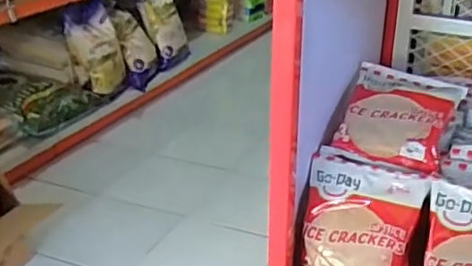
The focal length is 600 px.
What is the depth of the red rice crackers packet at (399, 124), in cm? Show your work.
Edges: (349, 100), (444, 132)
Real size ≈ 8.3 cm
Apparent size = √((444 - 349)² + (132 - 100)²) = 100 px
Depth = focal length × real size / apparent size = 600 × 8.3 / 100 = 49.8 cm
